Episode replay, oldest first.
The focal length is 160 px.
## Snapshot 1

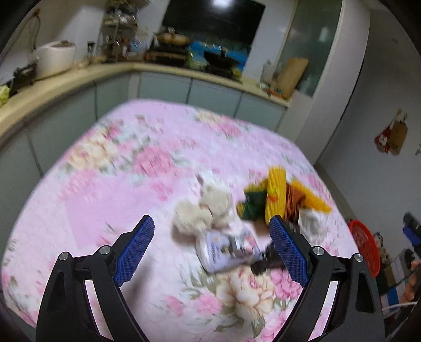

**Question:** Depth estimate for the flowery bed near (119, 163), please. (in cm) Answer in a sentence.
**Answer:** The depth of the flowery bed near (119, 163) is 25.2 cm.

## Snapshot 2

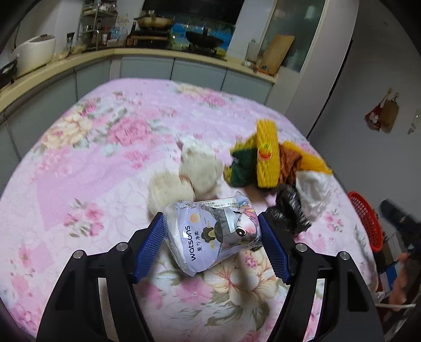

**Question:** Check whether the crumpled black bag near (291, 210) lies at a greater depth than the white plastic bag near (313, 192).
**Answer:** no

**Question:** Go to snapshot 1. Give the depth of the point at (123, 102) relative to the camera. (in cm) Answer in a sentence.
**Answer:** The distance between the lens and the point at (123, 102) is 92.6 cm.

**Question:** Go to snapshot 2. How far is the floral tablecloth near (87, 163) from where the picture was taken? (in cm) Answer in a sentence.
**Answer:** The floral tablecloth near (87, 163) appears at a camera distance of 16.8 cm.

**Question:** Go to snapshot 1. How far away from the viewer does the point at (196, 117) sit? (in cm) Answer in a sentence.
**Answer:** The photo places the point at (196, 117) at a depth of 47.0 cm.

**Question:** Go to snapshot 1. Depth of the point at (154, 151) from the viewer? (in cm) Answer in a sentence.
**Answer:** The distance between the lens and the point at (154, 151) is 30.0 cm.

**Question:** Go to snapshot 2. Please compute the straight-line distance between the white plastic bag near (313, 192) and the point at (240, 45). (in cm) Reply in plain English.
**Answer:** Straight-line distance, the white plastic bag near (313, 192) to the point at (240, 45): 166.4 cm.

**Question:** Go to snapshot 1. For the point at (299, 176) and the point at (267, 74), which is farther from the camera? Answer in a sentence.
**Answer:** Between the point at (267, 74) and the point at (299, 176), the one that lies farther from the camera is the point at (267, 74).

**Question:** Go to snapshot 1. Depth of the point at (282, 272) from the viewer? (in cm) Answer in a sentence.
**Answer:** The point at (282, 272) sits 17.8 cm from the camera.

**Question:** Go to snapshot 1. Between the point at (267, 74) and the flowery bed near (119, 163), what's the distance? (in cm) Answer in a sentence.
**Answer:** The point at (267, 74) and the flowery bed near (119, 163) are 160.7 cm apart.

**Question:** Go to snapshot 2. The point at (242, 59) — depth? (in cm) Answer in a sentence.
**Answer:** Along the camera's viewing axis, the point at (242, 59) is 131.9 cm out.

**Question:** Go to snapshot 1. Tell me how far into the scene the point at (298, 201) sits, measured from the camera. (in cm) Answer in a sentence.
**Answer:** The estimated depth of the point at (298, 201) from the camera is 22.7 cm.

